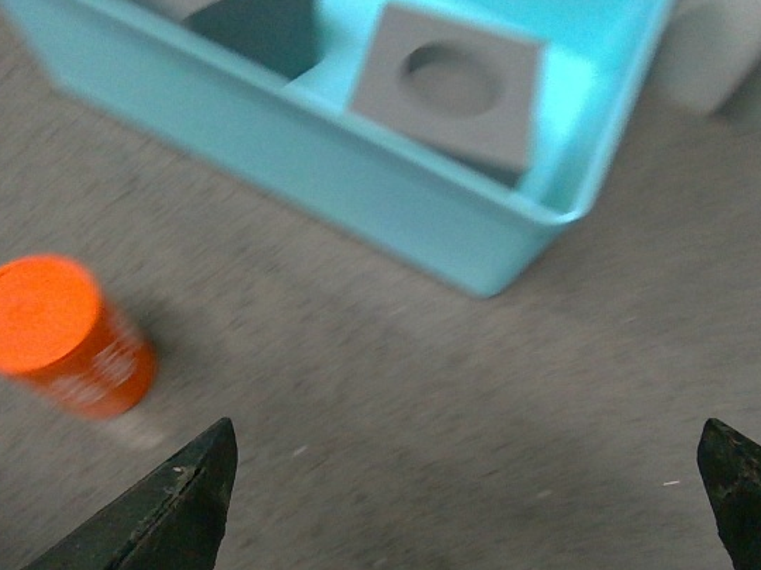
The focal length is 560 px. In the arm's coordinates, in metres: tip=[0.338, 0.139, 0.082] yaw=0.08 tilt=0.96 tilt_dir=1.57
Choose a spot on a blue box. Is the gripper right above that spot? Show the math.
Blue box: at (436, 201)
Spot straight below the gripper: (381, 513)
Offset right in the picture ≈ 0.013 m
Offset up in the picture ≈ 0.118 m
Picture right, in the arm's axes = (cos(yaw), sin(yaw)) = (cos(0.08), sin(0.08)) = (0.997, 0.080)
Picture up, in the arm's axes = (-sin(yaw), cos(yaw)) = (-0.080, 0.997)
Move = offset right × picture right + offset up × picture up = 0.013 × (0.997, 0.080) + 0.118 × (-0.080, 0.997) = (0.004, 0.119) m
New position = tip + move = (0.338, 0.139) + (0.004, 0.119) = (0.342, 0.258) m
Length of the move = √(0.004² + 0.119²) = 0.119 m
Lined up (within 0.02 m)? 0.119 ≥ 0.02, so no
